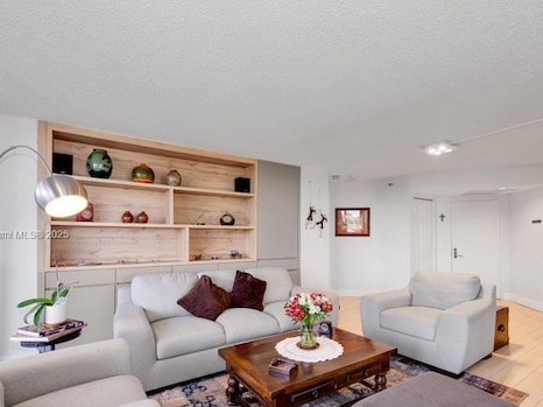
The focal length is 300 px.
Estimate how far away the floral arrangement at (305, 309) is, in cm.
210.9
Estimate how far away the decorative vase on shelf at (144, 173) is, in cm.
337.5
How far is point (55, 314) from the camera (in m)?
2.01
